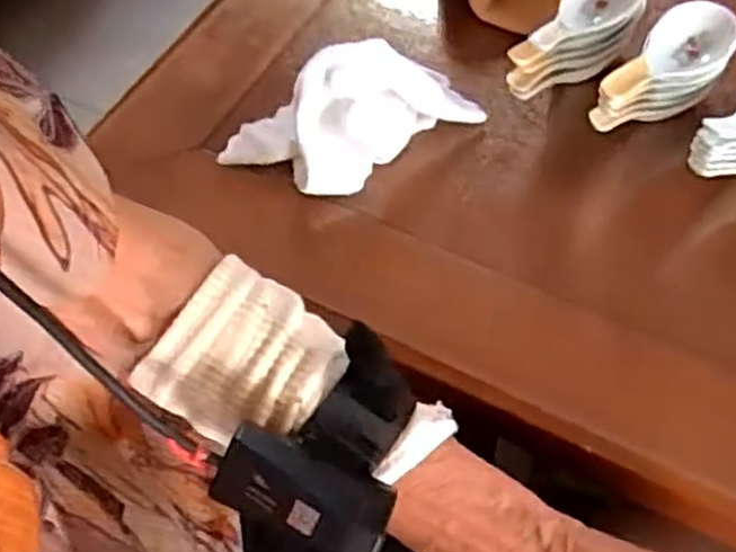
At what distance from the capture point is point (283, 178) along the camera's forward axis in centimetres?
51.7

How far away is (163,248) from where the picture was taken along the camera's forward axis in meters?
0.361

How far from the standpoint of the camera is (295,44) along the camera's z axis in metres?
0.601

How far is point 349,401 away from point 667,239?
29.8cm

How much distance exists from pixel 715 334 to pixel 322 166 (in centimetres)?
24.3

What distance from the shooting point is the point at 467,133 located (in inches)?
21.06

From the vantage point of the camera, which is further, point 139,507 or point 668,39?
point 668,39

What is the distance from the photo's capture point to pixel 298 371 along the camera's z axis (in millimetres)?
355

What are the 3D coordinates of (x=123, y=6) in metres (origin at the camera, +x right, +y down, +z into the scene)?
(-0.543, -0.599, 1.834)

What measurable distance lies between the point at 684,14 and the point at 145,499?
16.89 inches

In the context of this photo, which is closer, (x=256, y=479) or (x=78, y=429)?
(x=256, y=479)

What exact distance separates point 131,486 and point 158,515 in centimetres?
2.0

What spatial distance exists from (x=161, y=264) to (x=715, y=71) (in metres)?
0.357

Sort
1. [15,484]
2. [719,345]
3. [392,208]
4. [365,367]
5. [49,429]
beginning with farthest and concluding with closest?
1. [392,208]
2. [719,345]
3. [49,429]
4. [365,367]
5. [15,484]

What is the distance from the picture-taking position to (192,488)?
17.88 inches

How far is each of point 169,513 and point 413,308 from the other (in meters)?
0.176

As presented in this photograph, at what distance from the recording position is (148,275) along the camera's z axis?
0.353 metres

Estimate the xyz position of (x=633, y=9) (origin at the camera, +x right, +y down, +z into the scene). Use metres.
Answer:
(0.171, -0.171, 0.528)

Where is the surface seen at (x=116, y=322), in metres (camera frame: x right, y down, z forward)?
(-0.107, 0.020, 0.352)

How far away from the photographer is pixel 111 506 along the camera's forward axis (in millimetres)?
389

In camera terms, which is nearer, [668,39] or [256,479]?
[256,479]

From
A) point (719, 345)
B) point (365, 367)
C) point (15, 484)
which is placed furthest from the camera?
point (719, 345)

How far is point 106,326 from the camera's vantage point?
353 millimetres
